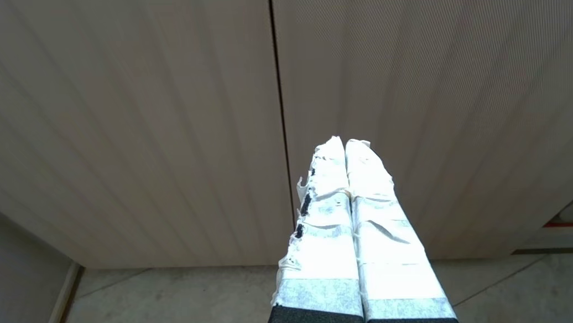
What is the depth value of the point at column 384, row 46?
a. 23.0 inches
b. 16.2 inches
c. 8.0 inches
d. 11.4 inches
d
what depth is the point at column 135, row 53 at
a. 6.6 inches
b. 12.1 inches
b
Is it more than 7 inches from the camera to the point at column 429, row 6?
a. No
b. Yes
b
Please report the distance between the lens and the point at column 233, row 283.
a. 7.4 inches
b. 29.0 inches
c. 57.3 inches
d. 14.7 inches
b
